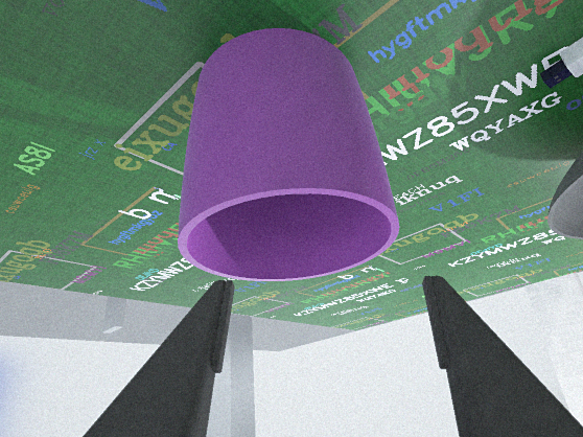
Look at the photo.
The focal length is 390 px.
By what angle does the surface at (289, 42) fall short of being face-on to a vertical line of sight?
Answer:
84 degrees
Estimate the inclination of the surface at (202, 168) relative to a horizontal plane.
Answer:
89 degrees
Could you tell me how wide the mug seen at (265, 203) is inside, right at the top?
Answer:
8.8 centimeters
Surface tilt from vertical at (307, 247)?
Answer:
1 degree
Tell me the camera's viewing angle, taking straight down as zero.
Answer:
62 degrees
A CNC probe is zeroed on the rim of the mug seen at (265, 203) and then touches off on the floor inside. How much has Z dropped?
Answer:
7.9 centimeters
